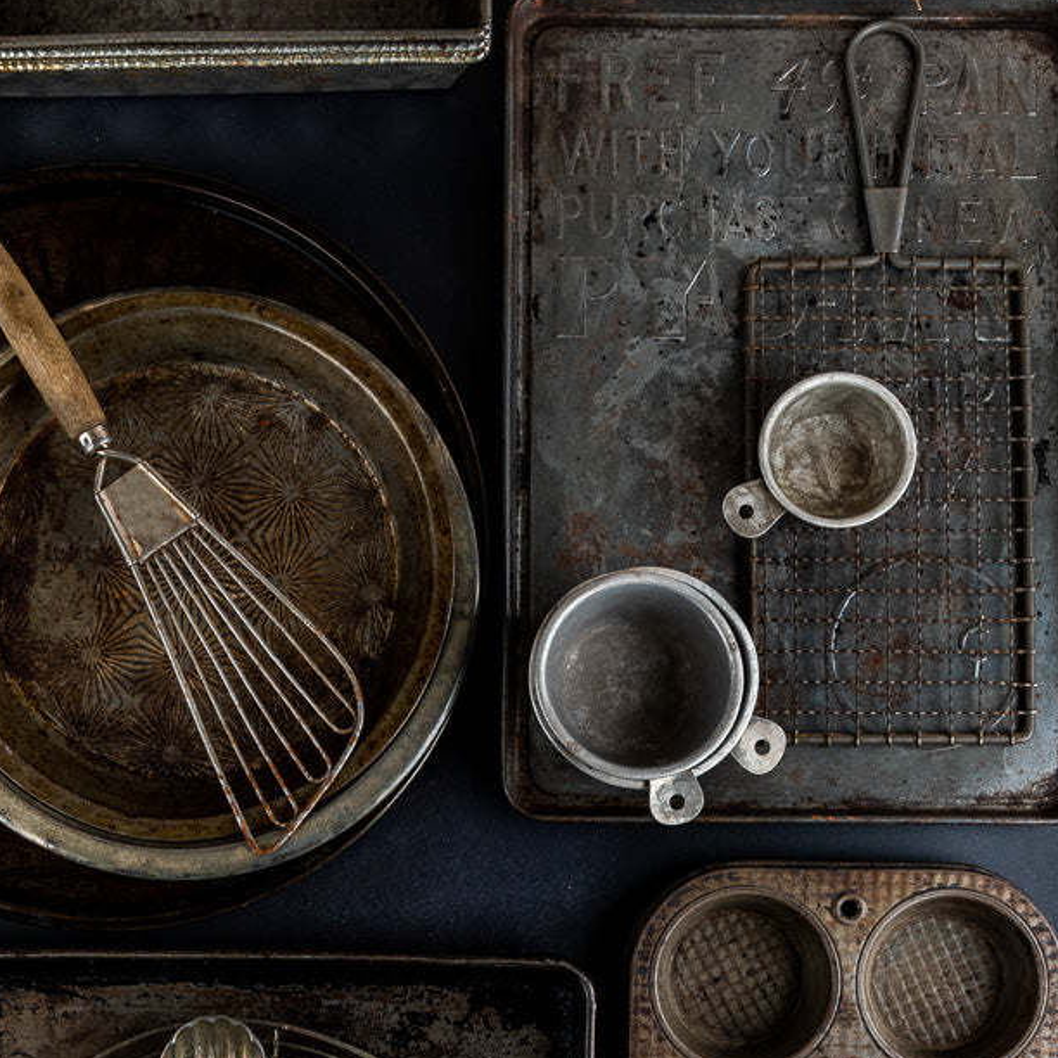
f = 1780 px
- how far is it the metal measuring cup located at (650, 685) to the round cake pan located at (75, 618)
- ~23.2 cm
- What's the straight distance from the wire whisk with wooden handle located at (199, 599) over to the vintage metal baking pan located at (685, 381)?
- ~21.6 cm
- What's the distance from my viewpoint to the spot at (220, 469)?
- ~71.4 cm
- How far does the camera sit from the metal measuring cup located at (650, 685)?
- ~70.3 cm
- Could you estimate how far the round cake pan located at (75, 618) is from the camera?
- ~71.8 cm
- Give the depth of the spot at (982, 203) relative to the camera.
- ~72.5 cm
- Please report the distance between the lens and the wire whisk with wooden handle.
- ~70.2 cm
